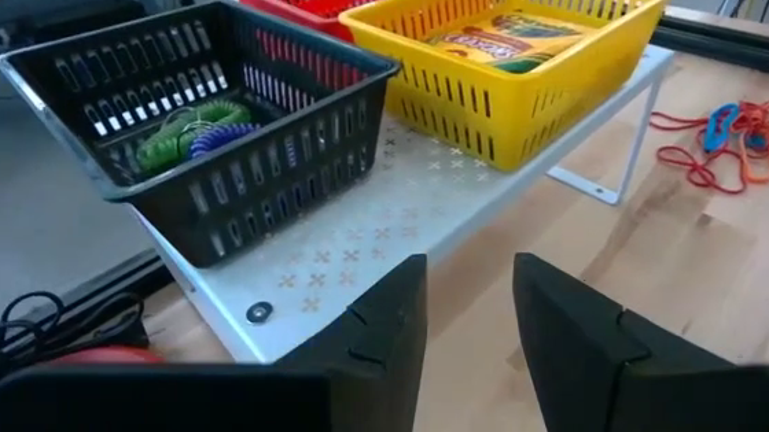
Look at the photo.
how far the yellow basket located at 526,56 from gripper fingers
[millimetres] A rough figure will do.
Approx. 139 mm.
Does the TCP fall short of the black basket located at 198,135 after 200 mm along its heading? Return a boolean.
False
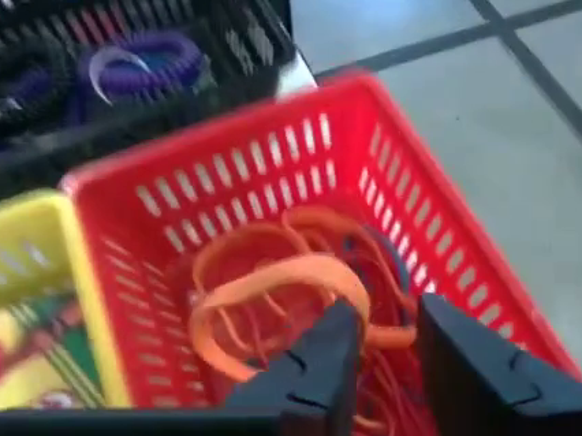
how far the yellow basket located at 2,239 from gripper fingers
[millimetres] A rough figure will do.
Approx. 124 mm.
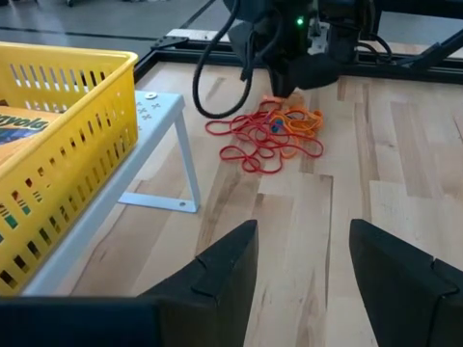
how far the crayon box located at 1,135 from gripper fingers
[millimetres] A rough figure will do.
Approx. 165 mm.
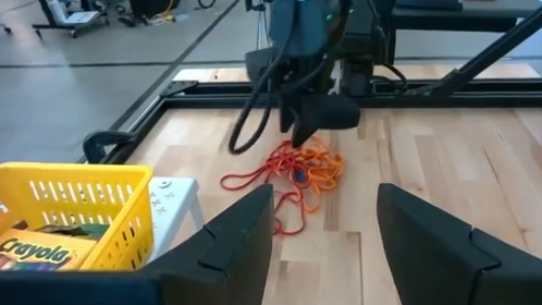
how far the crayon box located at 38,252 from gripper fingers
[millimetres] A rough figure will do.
Approx. 180 mm.
